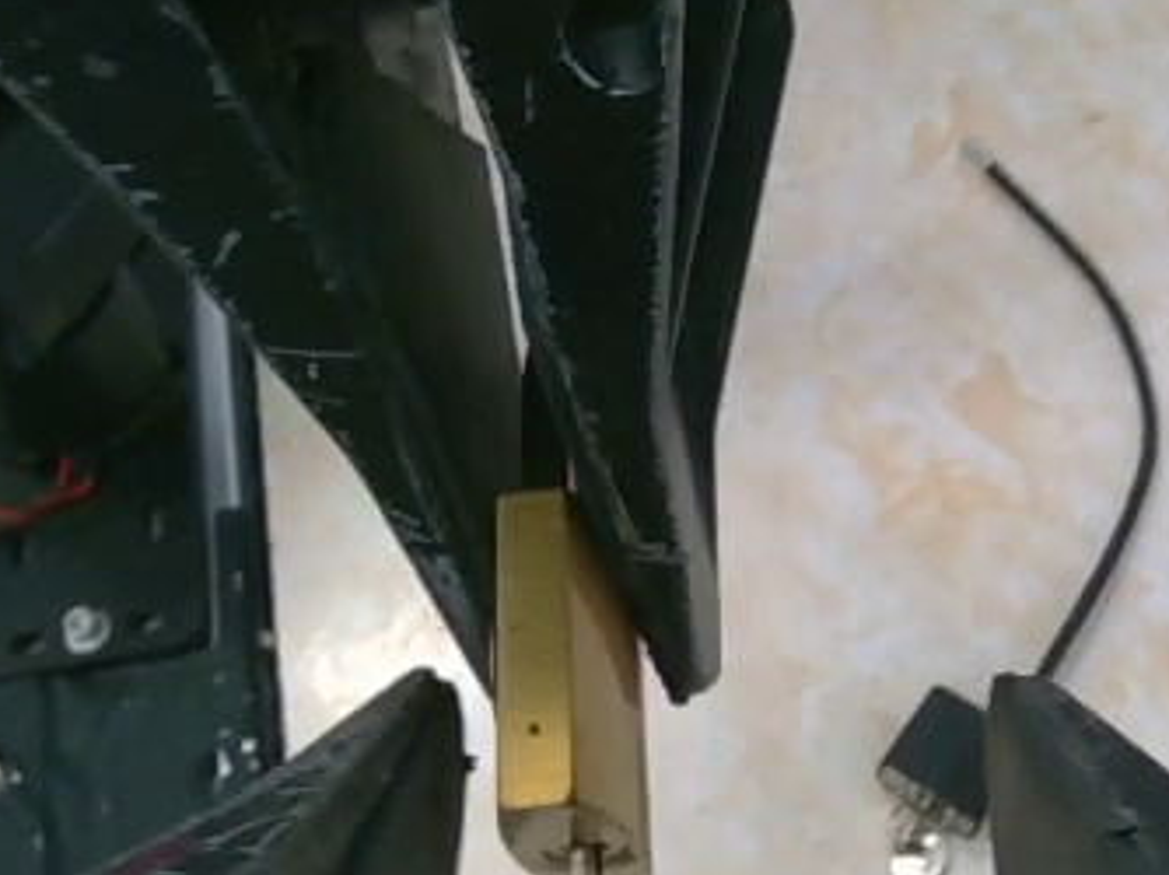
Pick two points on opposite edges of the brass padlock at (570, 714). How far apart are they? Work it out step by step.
True size ~ 3.4 cm
Edge pixels: (564, 490), (574, 850)
Size in pixels = sqrt((574 - 564)**2 + (850 - 490)**2) = 360 px
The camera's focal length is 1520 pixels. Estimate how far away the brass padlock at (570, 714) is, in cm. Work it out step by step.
Depth = focal length * true size / size in pixels = 1520 * 3.4 / 360 = 14.4 cm
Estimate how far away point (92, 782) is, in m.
0.441
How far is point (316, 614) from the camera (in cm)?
47.3
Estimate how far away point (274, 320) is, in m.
0.128
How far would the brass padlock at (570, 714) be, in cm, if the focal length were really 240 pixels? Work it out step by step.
Depth = focal length * true size / size in pixels = 240 * 3.4 / 360 = 2.3 cm
